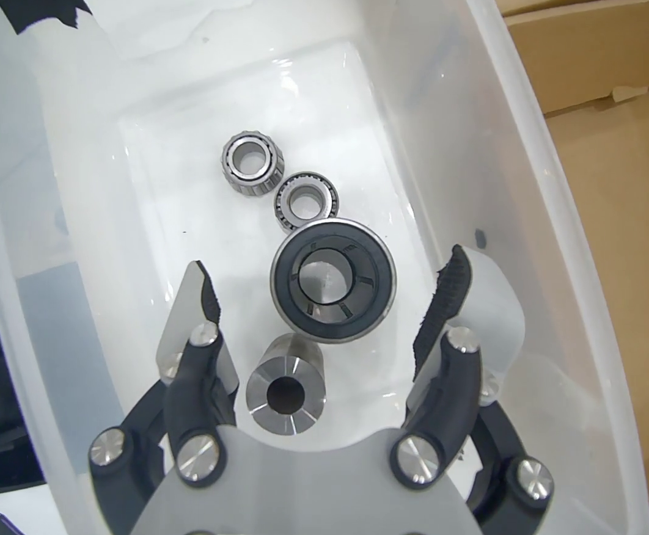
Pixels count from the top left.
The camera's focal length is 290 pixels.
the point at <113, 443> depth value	7.1 centimetres.
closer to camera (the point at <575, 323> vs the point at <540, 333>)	The point at <575, 323>.
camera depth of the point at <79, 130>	18.1 centimetres.
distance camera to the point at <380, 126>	18.6 centimetres.
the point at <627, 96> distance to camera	17.0 centimetres.
